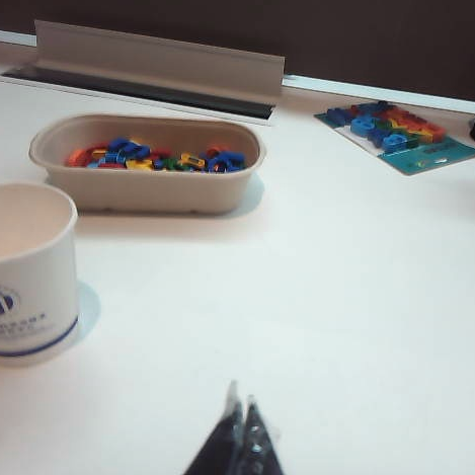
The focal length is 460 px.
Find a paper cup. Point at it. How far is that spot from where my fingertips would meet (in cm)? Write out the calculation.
Where the fingertips would meet: at (242, 409), depth: about 9.6 cm
Paper cup: at (17, 278), depth: about 21.7 cm
Forward = object depth - fingertip depth = 21.7 - 9.6 = 12.1 cm
Right of the fingertips: about -11.6 cm
Down from the fingertips: about -1.5 cm
Total distance = sqrt(forward^2 + right^2 + down^2) = sqrt(12.1^2 + (-11.6)^2 + (-1.5)^2) = 16.8 cm
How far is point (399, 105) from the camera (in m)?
0.67
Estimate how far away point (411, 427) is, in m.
0.25
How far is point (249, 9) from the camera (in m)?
0.64
